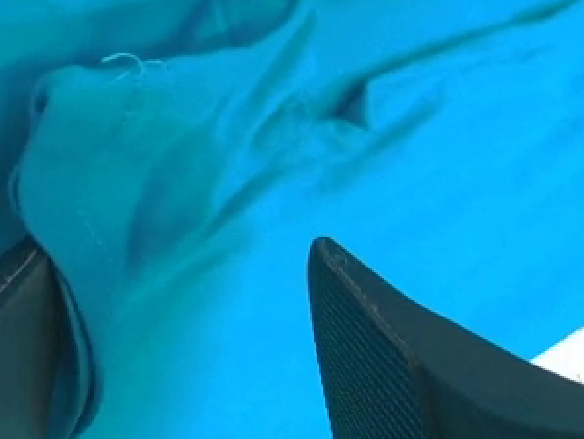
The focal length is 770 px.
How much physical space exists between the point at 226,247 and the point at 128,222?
0.087ft

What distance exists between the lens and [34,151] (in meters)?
0.140

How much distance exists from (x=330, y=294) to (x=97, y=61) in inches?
2.49

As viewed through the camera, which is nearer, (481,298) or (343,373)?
(343,373)

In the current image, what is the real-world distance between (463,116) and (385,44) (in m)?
0.039

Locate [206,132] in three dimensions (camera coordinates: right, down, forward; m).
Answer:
(-0.018, -0.019, 0.162)

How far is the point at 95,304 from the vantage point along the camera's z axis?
160mm

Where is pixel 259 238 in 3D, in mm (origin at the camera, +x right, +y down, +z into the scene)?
(-8, 4, 184)

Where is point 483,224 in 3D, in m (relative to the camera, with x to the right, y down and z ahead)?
(0.058, 0.001, 0.246)

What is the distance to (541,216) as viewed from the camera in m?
0.266

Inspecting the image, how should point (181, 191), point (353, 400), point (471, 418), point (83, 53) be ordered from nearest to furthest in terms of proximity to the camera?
point (471, 418)
point (353, 400)
point (83, 53)
point (181, 191)

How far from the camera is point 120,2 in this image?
14.2 centimetres

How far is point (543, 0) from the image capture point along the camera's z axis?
222 mm

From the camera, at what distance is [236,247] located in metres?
0.180

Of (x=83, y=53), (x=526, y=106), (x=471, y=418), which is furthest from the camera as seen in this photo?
(x=526, y=106)

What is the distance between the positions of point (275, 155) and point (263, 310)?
0.041m

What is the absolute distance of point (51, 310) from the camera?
0.135m

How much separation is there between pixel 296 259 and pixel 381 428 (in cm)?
10.2

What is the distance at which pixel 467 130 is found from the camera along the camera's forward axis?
0.724ft

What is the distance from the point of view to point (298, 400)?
217 mm

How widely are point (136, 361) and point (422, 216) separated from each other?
3.63 inches

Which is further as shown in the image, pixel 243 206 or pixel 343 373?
pixel 243 206

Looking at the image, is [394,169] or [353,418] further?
[394,169]
